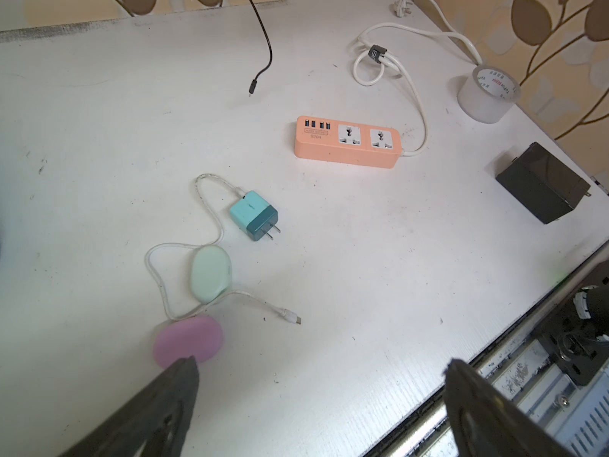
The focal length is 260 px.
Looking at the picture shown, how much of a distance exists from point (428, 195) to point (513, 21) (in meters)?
0.47

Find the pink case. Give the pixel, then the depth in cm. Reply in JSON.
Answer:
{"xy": [189, 345], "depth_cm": 24.6}

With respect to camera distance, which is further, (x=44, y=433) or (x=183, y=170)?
(x=183, y=170)

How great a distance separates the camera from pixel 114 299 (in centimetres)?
27.9

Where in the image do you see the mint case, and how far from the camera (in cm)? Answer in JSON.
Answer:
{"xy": [208, 274], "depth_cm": 27.4}

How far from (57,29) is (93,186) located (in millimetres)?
311

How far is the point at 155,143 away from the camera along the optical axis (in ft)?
1.19

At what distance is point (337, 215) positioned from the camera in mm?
345

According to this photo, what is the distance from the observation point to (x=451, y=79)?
49.7cm

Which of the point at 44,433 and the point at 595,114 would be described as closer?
the point at 44,433

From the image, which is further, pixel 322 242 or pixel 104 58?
pixel 104 58

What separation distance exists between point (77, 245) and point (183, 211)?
0.365ft

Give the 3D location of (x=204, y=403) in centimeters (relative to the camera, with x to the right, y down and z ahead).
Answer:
(-9.4, 15.5, 24.8)

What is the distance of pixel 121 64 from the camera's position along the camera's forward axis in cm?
42.0

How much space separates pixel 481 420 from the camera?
0.07 metres

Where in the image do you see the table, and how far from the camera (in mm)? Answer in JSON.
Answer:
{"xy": [75, 157], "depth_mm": 342}

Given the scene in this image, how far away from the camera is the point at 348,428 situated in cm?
24.8

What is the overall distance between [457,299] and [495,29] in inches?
23.68

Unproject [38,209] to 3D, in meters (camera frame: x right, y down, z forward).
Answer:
(-0.302, -0.021, 0.310)

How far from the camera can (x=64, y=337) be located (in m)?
0.26
